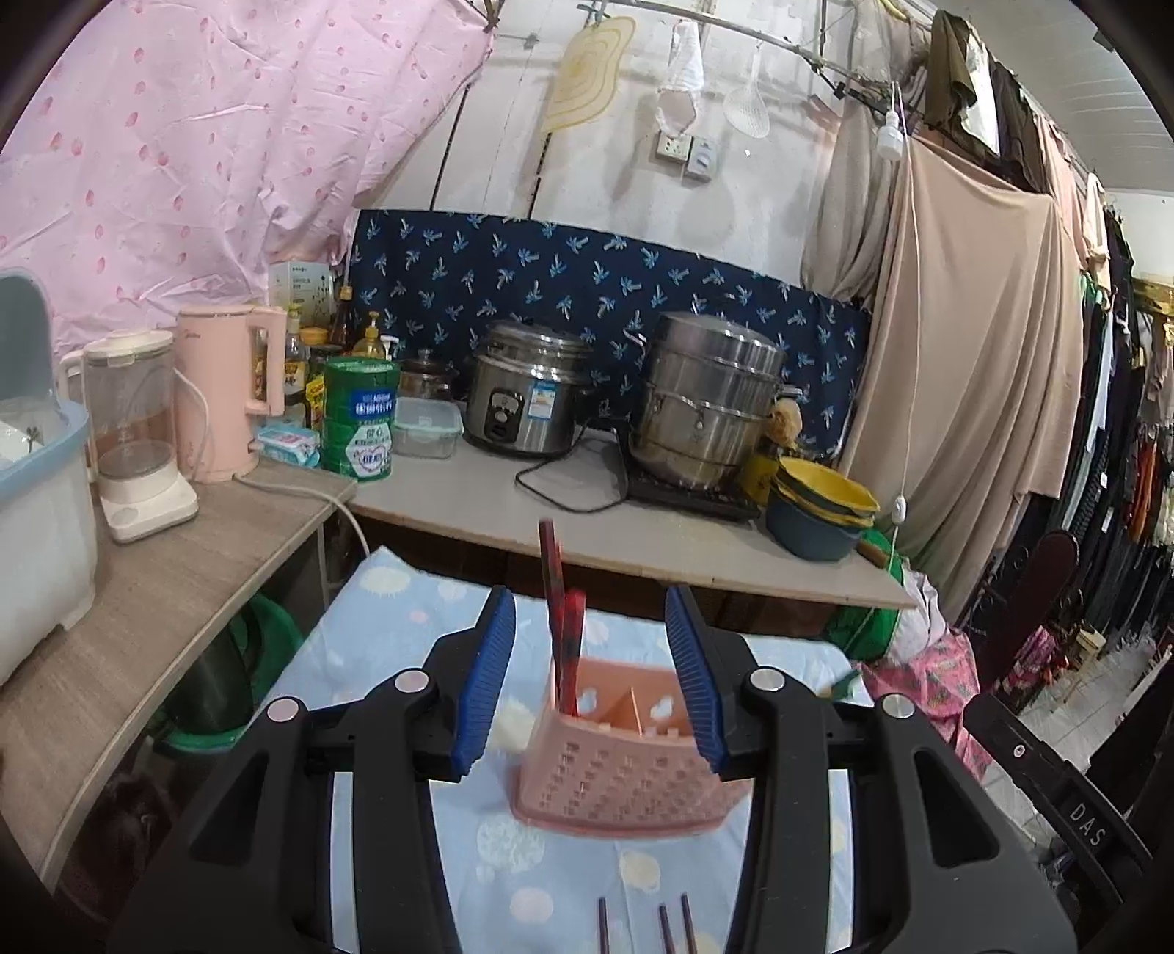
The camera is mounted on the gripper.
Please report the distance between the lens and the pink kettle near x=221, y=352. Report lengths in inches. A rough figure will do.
17in.

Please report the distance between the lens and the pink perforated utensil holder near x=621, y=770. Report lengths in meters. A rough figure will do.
0.24m.

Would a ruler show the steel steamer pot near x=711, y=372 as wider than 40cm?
Nope.

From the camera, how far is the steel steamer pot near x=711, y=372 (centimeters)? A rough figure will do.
77cm.

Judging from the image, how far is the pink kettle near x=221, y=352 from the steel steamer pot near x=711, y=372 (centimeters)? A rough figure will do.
78cm.

